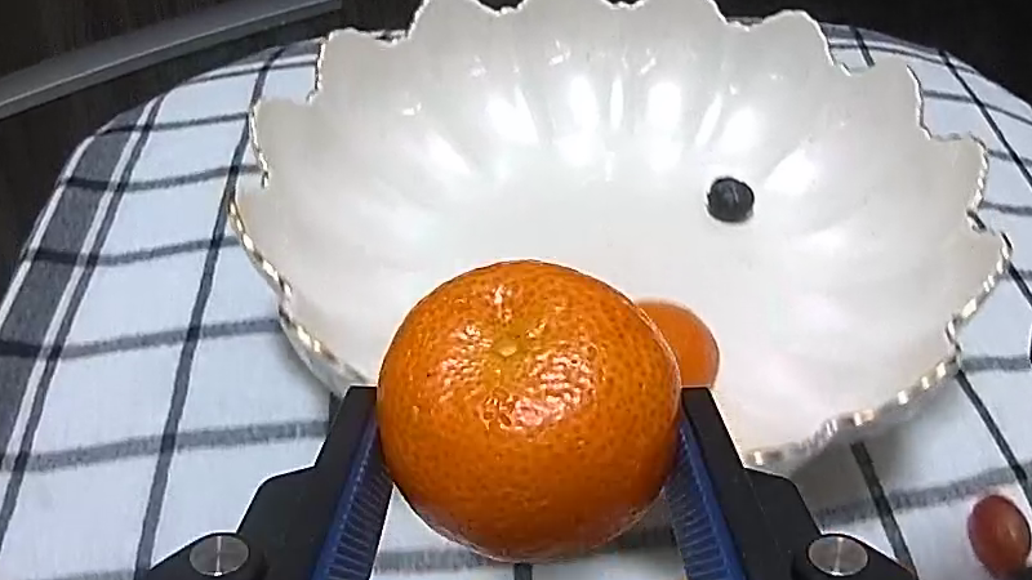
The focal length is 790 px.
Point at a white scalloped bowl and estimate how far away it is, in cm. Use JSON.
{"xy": [568, 128], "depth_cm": 39.1}
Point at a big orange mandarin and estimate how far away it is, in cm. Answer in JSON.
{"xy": [524, 384], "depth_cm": 9.9}
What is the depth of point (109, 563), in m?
0.21
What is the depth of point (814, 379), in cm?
26.9
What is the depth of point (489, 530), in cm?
9.7
